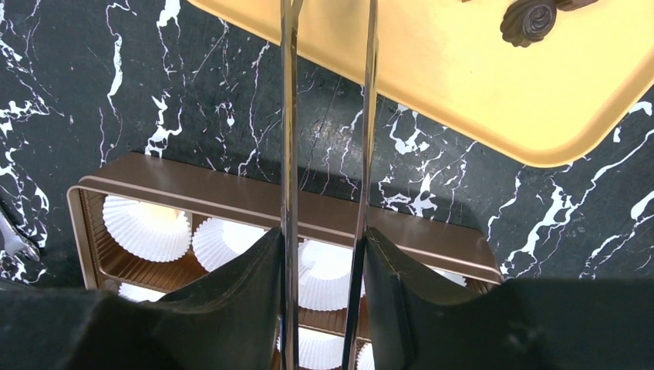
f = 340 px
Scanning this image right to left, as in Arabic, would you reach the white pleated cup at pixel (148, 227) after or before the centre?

After

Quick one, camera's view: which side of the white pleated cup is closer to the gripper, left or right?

Right

